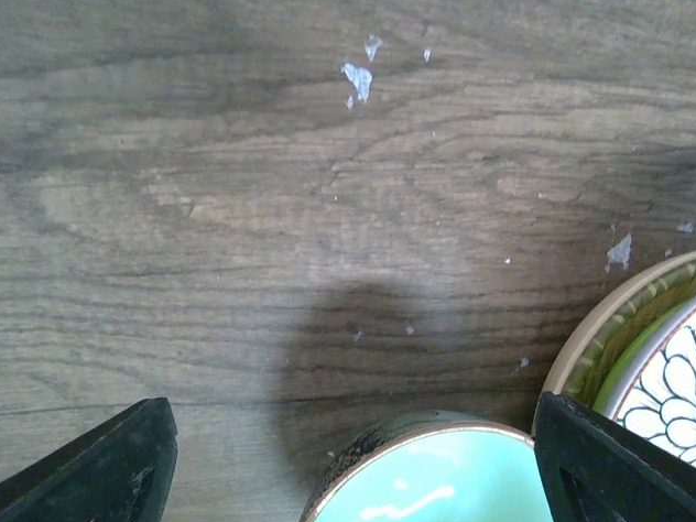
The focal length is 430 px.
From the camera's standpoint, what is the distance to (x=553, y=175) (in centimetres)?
21.0

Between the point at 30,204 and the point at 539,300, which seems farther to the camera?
the point at 539,300

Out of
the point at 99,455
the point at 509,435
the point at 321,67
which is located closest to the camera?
the point at 99,455

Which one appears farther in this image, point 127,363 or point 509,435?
point 127,363

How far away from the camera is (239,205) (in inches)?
7.18

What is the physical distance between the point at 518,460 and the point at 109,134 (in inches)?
8.16

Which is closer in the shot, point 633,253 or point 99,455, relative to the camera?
point 99,455

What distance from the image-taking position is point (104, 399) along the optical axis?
186 millimetres

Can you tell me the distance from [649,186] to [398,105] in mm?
143

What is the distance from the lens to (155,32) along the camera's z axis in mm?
164

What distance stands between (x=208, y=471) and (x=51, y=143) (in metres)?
0.16

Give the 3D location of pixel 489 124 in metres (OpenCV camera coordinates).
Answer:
(0.065, -0.063, 0.198)

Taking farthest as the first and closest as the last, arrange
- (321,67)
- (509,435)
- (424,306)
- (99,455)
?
(424,306) > (321,67) > (509,435) > (99,455)

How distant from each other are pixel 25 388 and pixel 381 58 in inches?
8.00

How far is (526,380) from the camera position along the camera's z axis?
229 millimetres

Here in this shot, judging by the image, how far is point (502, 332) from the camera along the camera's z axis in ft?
0.72

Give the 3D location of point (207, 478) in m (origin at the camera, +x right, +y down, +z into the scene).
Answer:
(-0.066, 0.103, 0.202)

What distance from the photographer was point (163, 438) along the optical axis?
90mm

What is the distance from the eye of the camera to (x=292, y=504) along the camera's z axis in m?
0.21

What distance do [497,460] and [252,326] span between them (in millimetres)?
119

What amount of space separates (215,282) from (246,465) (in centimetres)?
9.1

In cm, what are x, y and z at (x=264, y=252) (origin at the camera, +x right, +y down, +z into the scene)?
(-3.6, -0.4, 18.8)

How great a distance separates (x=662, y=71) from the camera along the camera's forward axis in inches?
8.33
